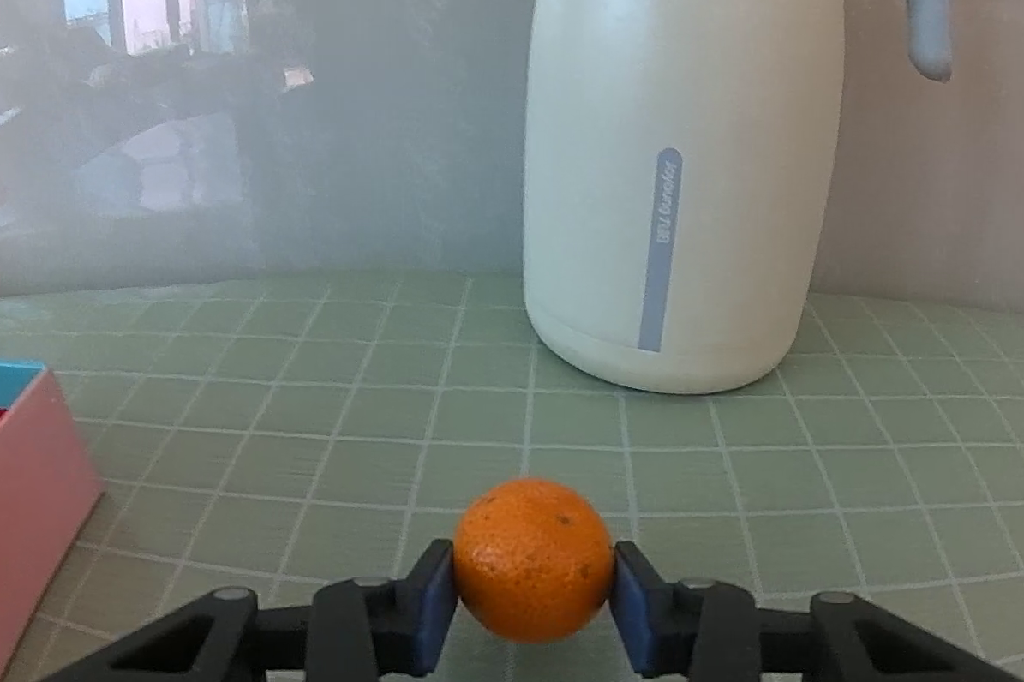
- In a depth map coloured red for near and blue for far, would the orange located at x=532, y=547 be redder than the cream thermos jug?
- yes
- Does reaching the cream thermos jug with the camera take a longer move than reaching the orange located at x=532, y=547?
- yes
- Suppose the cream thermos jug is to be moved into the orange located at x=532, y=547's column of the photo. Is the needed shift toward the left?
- yes
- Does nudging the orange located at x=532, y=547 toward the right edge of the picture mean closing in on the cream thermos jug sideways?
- yes
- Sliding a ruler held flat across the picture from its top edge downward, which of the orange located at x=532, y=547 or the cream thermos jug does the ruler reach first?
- the cream thermos jug
